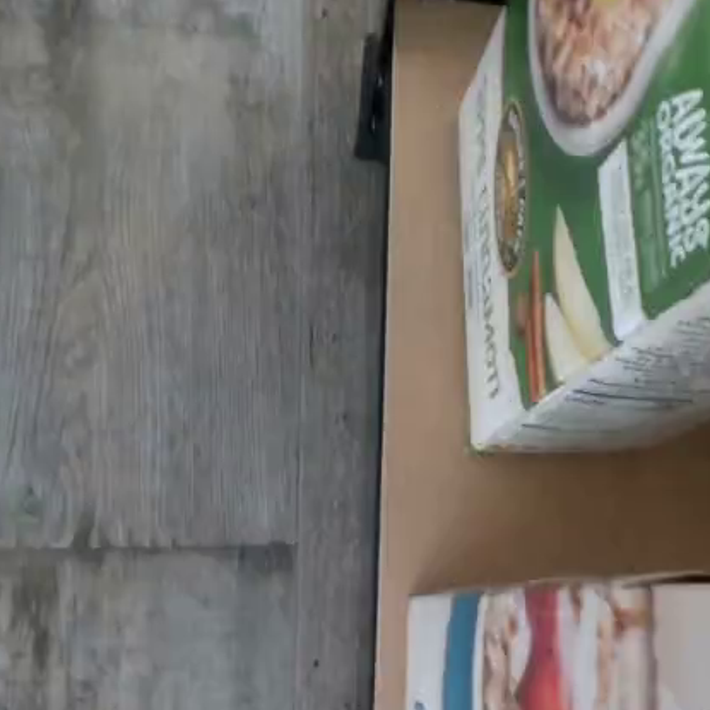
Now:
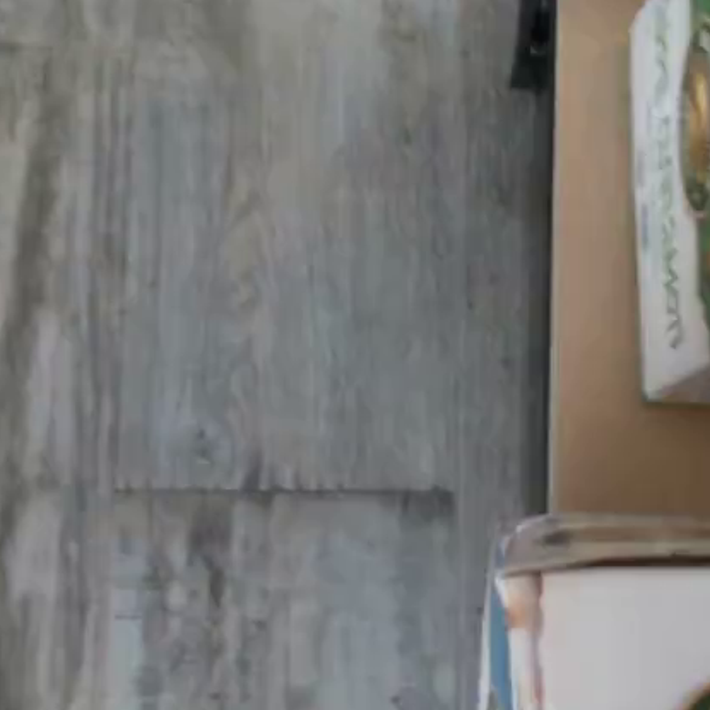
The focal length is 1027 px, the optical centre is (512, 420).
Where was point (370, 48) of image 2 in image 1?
[216, 118]
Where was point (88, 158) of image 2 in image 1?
out of view
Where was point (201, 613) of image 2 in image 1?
[24, 675]
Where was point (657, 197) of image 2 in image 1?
[479, 260]
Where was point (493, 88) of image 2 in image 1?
[338, 158]
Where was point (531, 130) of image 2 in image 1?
[373, 200]
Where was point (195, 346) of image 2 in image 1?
[28, 402]
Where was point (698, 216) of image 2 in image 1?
[509, 276]
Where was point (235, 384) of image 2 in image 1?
[68, 440]
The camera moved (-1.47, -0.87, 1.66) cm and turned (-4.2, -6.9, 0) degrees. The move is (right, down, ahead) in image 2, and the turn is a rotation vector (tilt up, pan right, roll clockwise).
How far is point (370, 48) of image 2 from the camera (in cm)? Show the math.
Same point in image 1: (216, 118)
Lens distortion: small
With the camera's turn undone = (216, 118) rotated by (4.2, 6.9, 0) degrees = (341, 44)
Disparity in x = 341 - 370 = -29 px
Pixels from centre = 341 - 512 = -171 px
Depth = (focal length · move right - pixels from centre · move ahead) / disparity = (1027 · (-1.47) - (-171) · 1.66) / (-29) = (-1509.69 - (-283.86)) / (-29) = -1225.83 / (-29) = 42.3 cm
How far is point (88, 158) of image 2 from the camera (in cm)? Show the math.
Same point in image 1: out of view, so can't triangulate
Depth ≈ 41.6 cm
